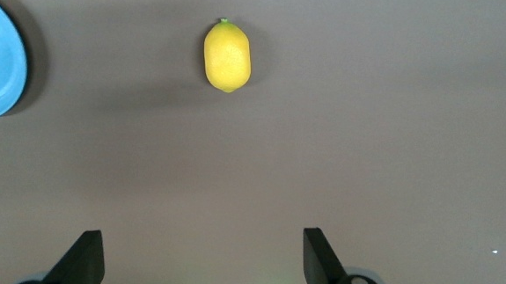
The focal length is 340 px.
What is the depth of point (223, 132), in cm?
50.6
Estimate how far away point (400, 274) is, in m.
0.61
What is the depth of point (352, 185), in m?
0.54
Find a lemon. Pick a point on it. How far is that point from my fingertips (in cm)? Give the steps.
Where the fingertips would meet: at (204, 233), depth: about 16.4 cm
Lemon: at (227, 46), depth: about 40.3 cm
Ahead = object depth - fingertip depth = 40.3 - 16.4 = 23.9 cm
Right of the fingertips: about 1.2 cm
Down from the fingertips: about -13.5 cm
Total distance = sqrt(ahead^2 + right^2 + down^2) = sqrt(23.9^2 + 1.2^2 + (-13.5)^2) = 27.5 cm
